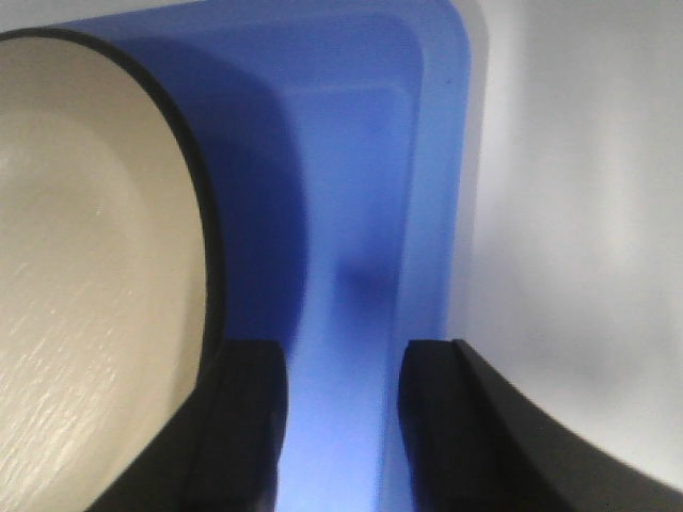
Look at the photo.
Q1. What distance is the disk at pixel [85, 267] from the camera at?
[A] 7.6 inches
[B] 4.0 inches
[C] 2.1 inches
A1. A

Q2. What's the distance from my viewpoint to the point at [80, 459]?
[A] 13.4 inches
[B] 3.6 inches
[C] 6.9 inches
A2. C

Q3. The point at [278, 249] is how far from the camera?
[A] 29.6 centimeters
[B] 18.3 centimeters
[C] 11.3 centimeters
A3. B

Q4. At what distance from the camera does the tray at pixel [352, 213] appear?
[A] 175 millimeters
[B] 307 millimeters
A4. A

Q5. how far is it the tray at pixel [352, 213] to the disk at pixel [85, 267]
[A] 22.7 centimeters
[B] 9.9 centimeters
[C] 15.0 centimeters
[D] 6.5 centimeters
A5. B

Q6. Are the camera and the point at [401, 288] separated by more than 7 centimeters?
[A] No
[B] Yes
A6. B

